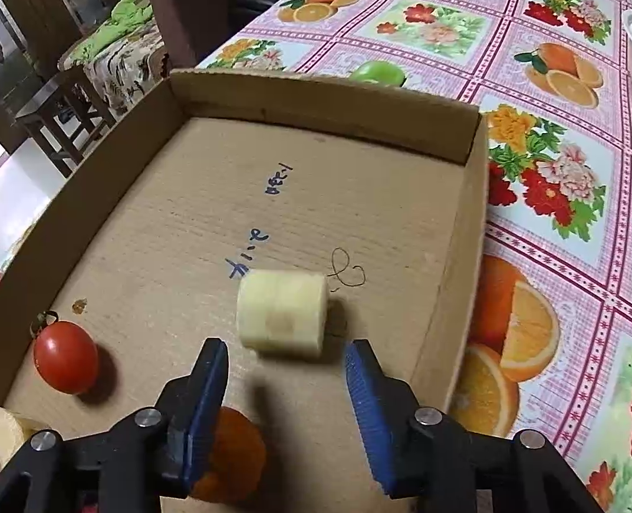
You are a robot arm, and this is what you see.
Operator: what is distance between the orange at (237, 454) and the fruit-print tablecloth at (570, 215)
[centimetres] Return JSON.
Robot: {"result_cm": 19.0}
Operator: If you measured from the camera, how much farther would the fruit-print tablecloth at (570, 215) be than the orange at (237, 454), in centimetres? Return JSON.
Robot: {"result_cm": 6.0}
Operator: Of the two, the spot at pixel (168, 27) and the tray at (322, 103), which one is farther back? Return JSON.
Robot: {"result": "spot at pixel (168, 27)"}
Operator: How far does the camera sit from the spot at pixel (382, 403), in centimetres? Return JSON.
Robot: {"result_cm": 8.5}
Operator: The spot at pixel (382, 403) is how far from the spot at pixel (221, 270), in centimetres? Return JSON.
Robot: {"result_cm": 10.5}
